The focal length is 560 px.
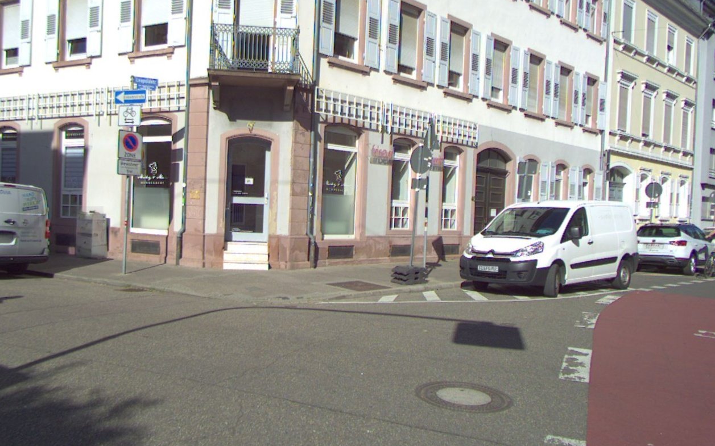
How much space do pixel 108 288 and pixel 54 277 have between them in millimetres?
2126

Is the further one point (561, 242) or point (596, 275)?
point (596, 275)

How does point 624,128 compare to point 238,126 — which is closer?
point 238,126

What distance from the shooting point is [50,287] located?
951 cm

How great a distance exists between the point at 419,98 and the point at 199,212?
7298mm

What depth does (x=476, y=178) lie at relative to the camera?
1872 cm

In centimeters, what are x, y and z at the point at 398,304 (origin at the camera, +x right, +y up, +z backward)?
(65, -128, -948)

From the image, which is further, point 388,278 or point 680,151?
point 680,151

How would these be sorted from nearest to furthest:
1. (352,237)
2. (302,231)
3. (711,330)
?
(711,330) < (302,231) < (352,237)

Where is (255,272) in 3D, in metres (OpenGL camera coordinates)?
(-2.23, -1.05, -12.10)

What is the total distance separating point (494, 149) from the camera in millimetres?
20012

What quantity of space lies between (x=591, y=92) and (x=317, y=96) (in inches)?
617

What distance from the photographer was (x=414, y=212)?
658 inches

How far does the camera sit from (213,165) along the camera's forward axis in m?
12.8

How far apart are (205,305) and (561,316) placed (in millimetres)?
5347

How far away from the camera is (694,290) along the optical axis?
44.8 feet

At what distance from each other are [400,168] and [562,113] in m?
8.84

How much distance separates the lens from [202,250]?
12.8m

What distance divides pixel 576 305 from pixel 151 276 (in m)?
7.85

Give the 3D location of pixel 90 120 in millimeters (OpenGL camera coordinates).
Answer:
(-7065, 2622, -14129)

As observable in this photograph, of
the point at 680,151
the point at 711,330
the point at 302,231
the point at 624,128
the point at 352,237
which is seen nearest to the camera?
the point at 711,330

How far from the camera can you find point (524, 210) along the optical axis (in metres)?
13.6

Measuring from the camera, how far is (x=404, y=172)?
670 inches
